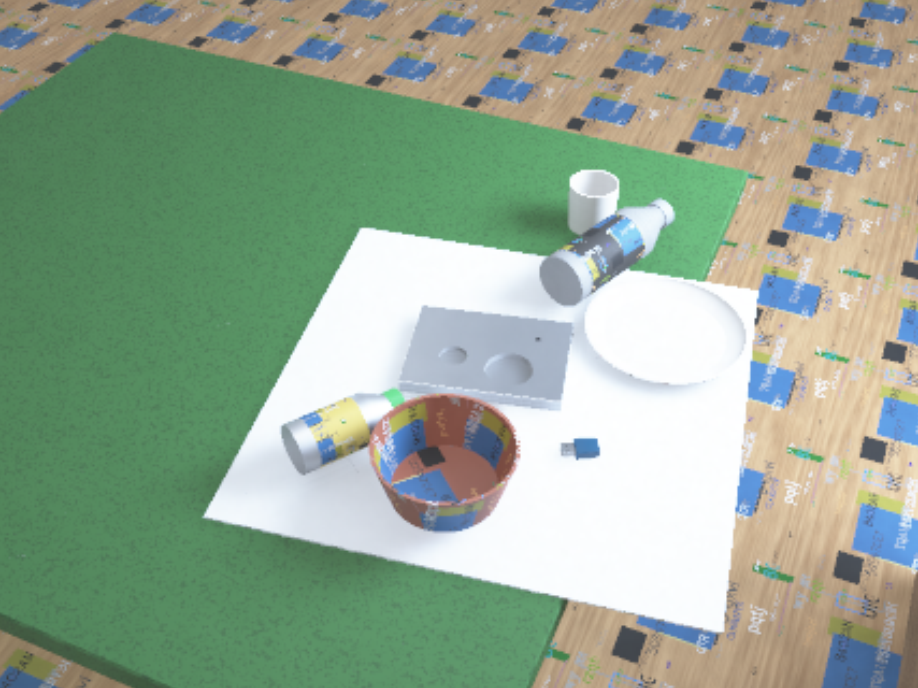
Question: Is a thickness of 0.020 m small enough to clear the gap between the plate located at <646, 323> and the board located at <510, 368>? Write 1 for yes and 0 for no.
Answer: 0

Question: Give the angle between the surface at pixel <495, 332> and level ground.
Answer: 0 degrees.

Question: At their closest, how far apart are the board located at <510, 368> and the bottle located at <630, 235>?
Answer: 0.027 m.

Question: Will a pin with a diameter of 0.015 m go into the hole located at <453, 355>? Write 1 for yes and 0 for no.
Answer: 1

